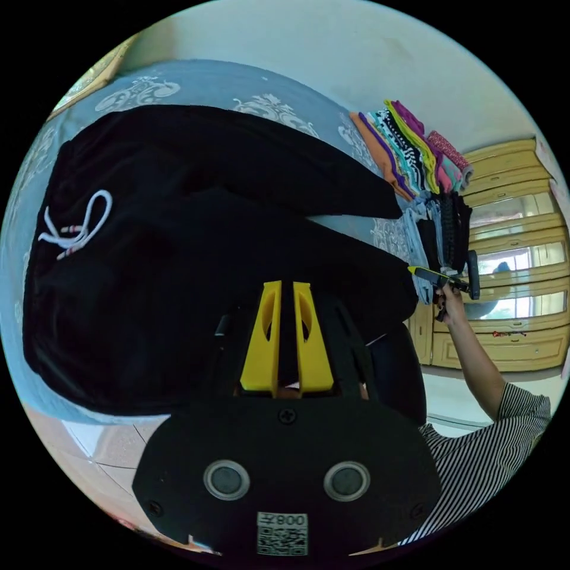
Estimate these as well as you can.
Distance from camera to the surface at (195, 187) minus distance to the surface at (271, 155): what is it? Roughly -13.7 centimeters.
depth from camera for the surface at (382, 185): Roughly 82.7 centimeters.
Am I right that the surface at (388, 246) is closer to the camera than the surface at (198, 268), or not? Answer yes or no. No.
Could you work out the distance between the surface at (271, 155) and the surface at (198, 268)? Roughly 45.1 centimeters.
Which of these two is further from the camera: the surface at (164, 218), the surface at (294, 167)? The surface at (294, 167).
